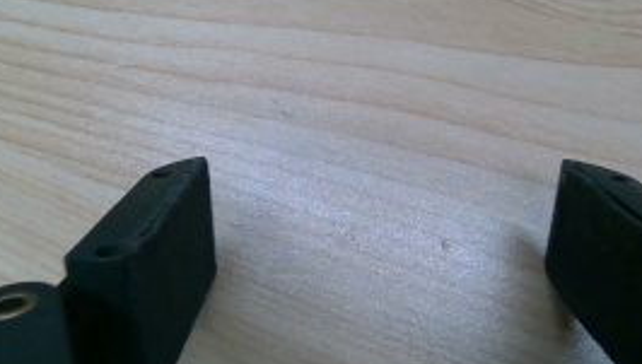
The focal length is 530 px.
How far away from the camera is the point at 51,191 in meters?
0.115

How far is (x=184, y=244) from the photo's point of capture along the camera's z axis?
0.079 m

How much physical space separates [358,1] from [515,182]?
0.064 meters

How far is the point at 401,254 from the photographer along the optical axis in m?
0.105

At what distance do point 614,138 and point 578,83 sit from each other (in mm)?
17

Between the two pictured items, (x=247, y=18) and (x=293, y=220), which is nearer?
(x=293, y=220)

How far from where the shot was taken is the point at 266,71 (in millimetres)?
129

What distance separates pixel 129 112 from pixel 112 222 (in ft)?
0.197

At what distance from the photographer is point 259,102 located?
0.124 metres

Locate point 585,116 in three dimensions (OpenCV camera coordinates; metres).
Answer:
(0.062, -0.015, 0.120)

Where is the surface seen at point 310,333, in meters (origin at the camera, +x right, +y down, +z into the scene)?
(-0.002, 0.028, 0.098)

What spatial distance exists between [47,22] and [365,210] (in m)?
0.098

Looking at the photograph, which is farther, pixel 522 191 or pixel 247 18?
pixel 247 18

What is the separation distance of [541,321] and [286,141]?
0.065 m

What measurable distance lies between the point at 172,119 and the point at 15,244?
0.136 ft

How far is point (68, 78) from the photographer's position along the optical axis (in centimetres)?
12.9

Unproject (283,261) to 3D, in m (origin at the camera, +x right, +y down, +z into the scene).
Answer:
(-0.007, 0.016, 0.105)

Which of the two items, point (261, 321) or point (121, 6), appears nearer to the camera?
point (261, 321)

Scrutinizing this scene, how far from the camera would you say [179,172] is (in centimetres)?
8.5

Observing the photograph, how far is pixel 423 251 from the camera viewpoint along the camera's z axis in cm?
10.5

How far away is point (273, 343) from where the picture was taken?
0.098 m
